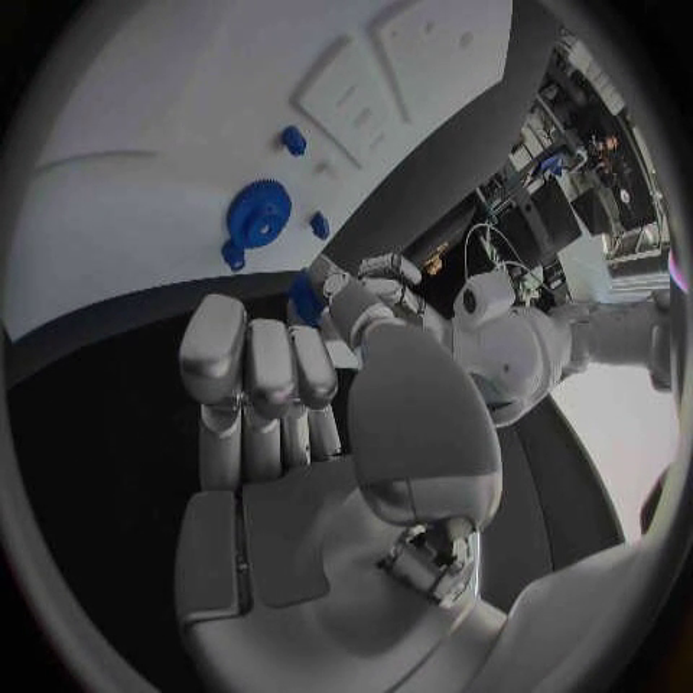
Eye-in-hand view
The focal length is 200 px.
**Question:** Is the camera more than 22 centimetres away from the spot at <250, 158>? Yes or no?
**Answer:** No

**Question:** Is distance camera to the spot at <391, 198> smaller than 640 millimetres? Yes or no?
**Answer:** Yes

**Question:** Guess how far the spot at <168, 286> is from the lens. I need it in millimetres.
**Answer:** 144 millimetres

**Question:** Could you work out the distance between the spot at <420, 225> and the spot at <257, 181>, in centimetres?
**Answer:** 50.1 centimetres

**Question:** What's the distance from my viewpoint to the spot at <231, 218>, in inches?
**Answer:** 5.1 inches

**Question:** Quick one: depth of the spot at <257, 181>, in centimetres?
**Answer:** 12.7 centimetres

